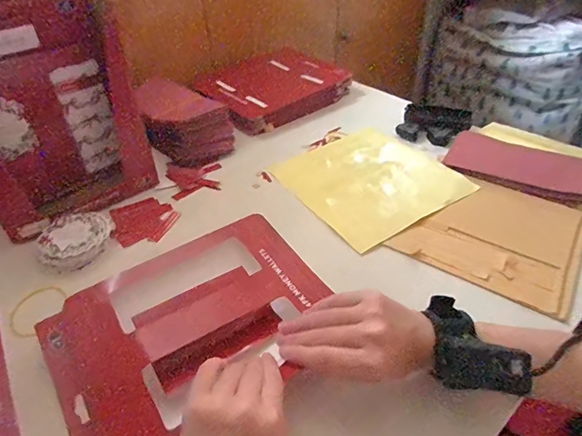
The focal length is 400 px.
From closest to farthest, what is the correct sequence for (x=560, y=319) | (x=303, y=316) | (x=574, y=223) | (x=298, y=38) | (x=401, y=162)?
1. (x=303, y=316)
2. (x=560, y=319)
3. (x=574, y=223)
4. (x=401, y=162)
5. (x=298, y=38)

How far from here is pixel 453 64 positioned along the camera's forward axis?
4.520ft

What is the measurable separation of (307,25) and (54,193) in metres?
0.707

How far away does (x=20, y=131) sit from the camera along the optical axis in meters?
0.467

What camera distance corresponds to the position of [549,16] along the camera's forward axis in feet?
4.002

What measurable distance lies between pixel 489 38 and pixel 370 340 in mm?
1316

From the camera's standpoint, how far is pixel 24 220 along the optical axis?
478 millimetres

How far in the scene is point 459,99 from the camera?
143.4cm

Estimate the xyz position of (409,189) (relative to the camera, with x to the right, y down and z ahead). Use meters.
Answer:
(0.165, -0.039, 0.564)

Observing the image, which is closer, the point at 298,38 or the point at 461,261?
the point at 461,261

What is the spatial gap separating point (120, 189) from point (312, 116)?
1.205 ft

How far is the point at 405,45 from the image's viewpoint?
55.31 inches

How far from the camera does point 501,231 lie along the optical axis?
0.492 m

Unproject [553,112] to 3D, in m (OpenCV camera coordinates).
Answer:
(0.804, -0.321, 1.268)

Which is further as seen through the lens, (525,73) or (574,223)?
(525,73)

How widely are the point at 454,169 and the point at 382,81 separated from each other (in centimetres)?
98.9

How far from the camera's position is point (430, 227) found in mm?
504

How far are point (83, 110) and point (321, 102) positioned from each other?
0.430m

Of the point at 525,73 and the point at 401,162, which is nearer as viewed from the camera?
the point at 401,162

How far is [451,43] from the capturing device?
4.391ft

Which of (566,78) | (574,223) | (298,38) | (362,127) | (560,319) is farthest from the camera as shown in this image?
(566,78)

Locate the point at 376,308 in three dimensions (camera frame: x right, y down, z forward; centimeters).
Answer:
(6.7, 7.2, 31.4)

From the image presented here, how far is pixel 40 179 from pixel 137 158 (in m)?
0.126
